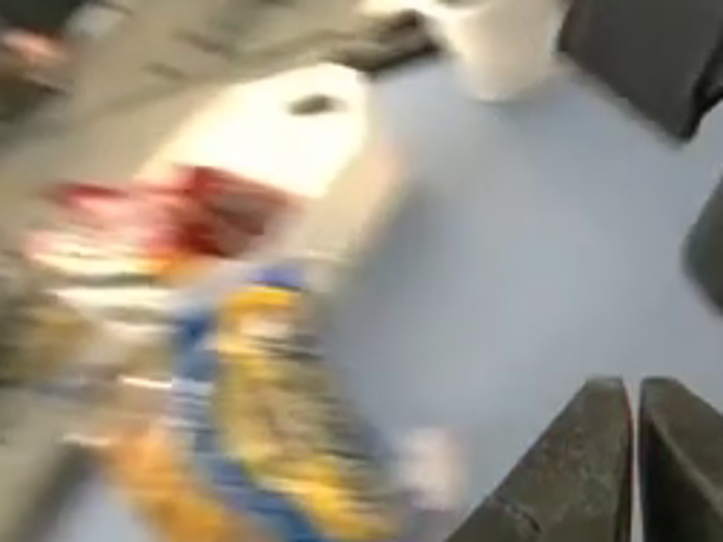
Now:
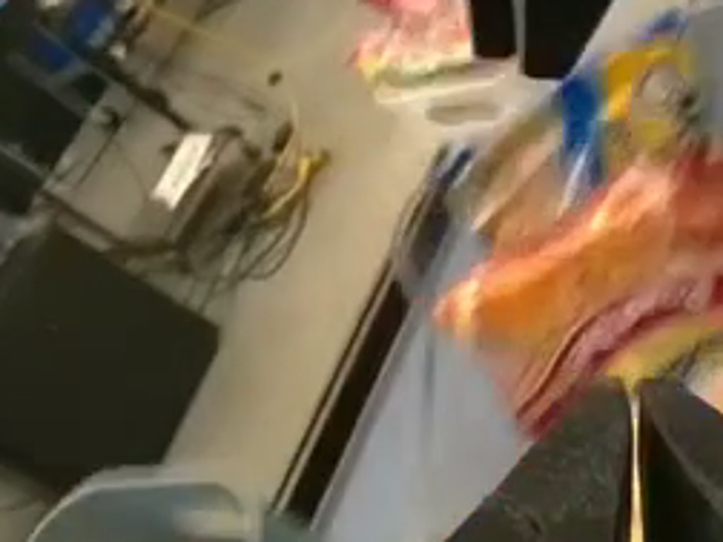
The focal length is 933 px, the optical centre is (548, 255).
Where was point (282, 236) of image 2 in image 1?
[19, 398]
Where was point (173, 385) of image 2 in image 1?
out of view
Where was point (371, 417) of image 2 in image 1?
out of view
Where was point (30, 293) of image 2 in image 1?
out of view
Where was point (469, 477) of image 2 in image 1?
out of view
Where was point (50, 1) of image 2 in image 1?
out of view
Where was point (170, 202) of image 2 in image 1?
out of view
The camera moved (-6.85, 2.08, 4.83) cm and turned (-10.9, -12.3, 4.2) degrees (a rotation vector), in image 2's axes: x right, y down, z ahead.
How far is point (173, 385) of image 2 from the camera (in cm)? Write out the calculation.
Match in image 1: out of view, so can't triangulate
Depth ≈ 254.3 cm
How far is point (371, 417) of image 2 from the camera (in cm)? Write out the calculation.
Match in image 1: out of view, so can't triangulate
Depth ≈ 50.5 cm
